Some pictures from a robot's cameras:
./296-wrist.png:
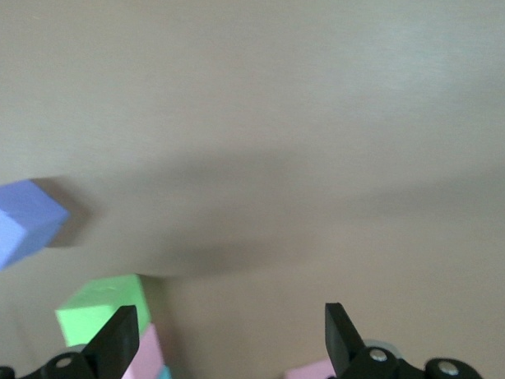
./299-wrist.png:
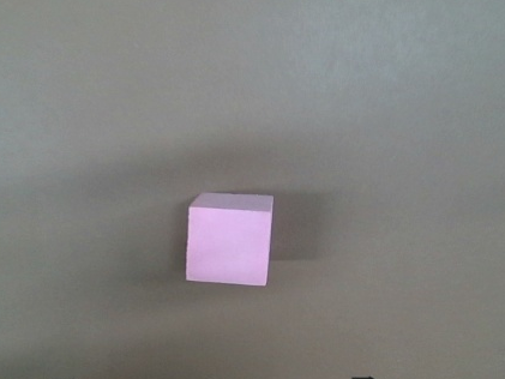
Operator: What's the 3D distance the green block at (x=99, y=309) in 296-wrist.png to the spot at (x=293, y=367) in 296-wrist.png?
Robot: 22.3 cm
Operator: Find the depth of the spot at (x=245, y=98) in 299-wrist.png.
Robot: 38.4 cm
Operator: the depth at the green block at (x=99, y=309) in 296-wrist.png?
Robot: 28.9 cm
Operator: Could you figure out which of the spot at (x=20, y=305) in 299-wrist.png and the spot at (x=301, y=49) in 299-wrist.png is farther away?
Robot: The spot at (x=20, y=305) in 299-wrist.png
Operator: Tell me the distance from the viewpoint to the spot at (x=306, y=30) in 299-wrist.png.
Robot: 36.9 cm
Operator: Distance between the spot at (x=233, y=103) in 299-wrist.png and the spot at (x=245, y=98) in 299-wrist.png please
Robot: 1.1 cm
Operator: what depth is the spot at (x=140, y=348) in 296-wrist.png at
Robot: 33.9 cm
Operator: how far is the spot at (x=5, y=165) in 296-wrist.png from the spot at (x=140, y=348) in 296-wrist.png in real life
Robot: 24.9 cm
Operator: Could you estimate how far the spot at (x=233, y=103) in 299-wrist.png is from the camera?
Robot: 38.5 cm
